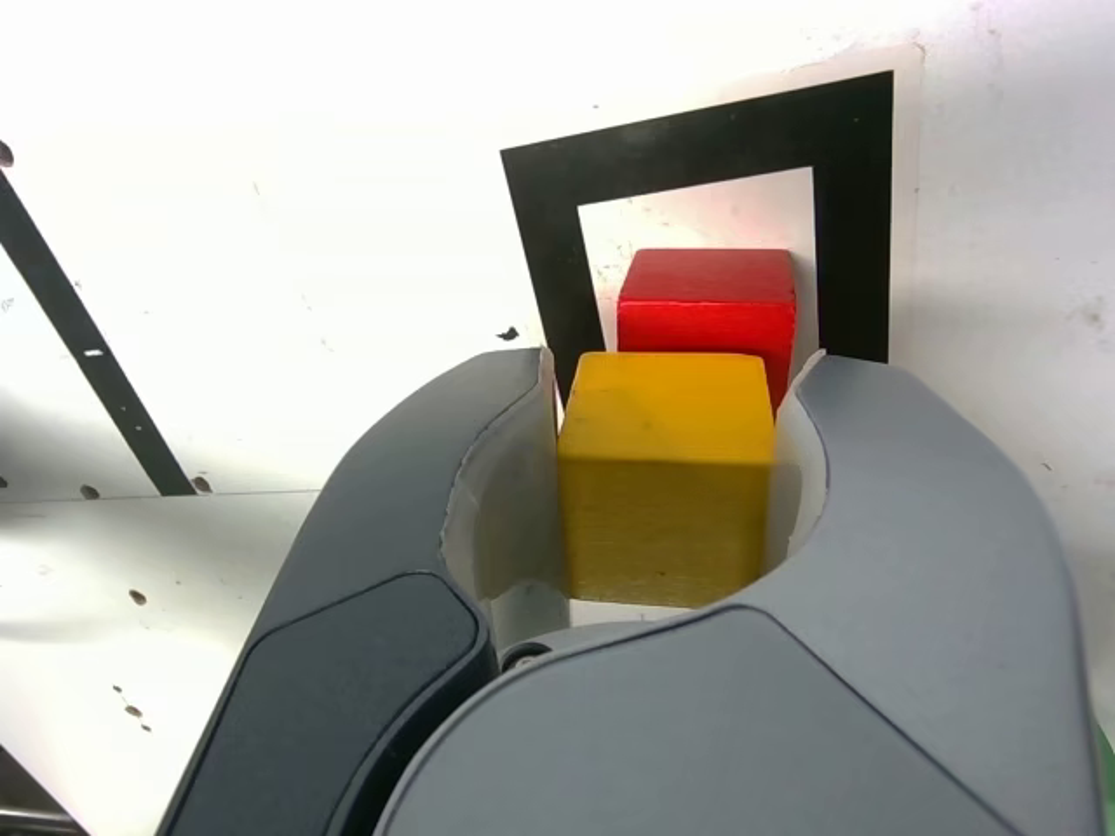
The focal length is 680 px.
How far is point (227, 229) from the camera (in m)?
0.216
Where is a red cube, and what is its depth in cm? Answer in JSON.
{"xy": [709, 302], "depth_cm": 14.4}
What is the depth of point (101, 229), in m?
0.227
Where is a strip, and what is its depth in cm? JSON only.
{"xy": [79, 333], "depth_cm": 25.4}
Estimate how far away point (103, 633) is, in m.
0.366
